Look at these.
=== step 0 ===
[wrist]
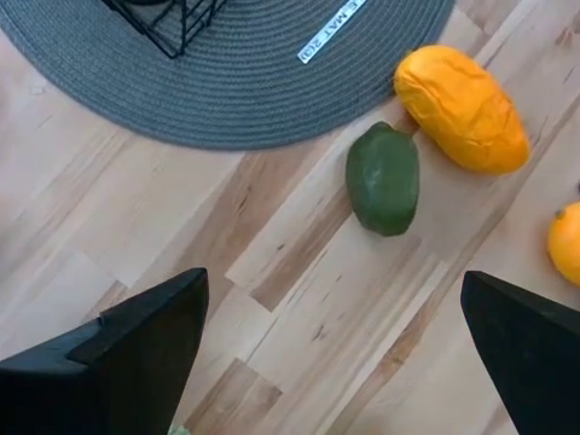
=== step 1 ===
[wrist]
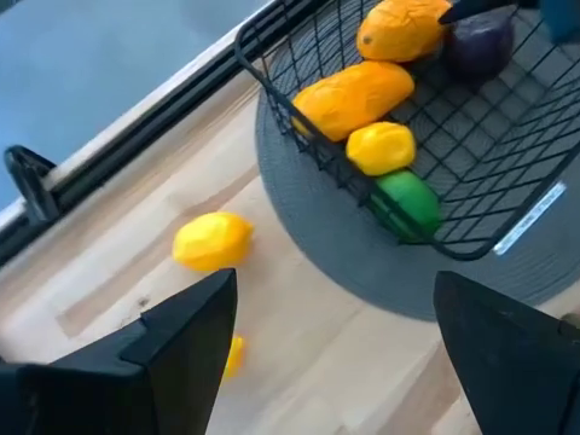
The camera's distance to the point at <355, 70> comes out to 0.345 m.
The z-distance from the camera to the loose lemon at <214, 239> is 0.325 m.
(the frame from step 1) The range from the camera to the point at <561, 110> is 0.386 m.
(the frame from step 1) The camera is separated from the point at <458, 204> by 0.362 m.
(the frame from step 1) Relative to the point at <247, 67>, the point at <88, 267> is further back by 0.096 m.
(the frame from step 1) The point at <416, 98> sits 0.393 m from the camera.
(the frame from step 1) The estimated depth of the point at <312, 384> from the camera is 0.330 m.
